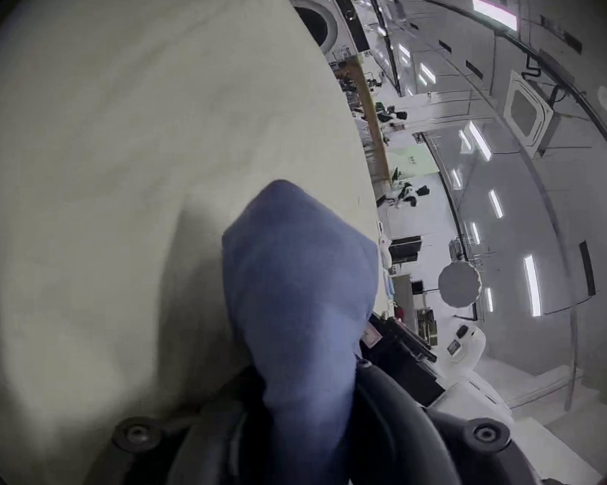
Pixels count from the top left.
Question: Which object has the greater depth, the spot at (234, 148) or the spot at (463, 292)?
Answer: the spot at (463, 292)

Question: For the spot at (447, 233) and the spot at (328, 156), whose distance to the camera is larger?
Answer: the spot at (447, 233)

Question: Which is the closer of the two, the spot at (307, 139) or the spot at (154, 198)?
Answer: the spot at (154, 198)

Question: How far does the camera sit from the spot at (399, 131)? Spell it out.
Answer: five hundred ninety-one centimetres

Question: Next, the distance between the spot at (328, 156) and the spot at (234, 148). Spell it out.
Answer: twenty-three centimetres

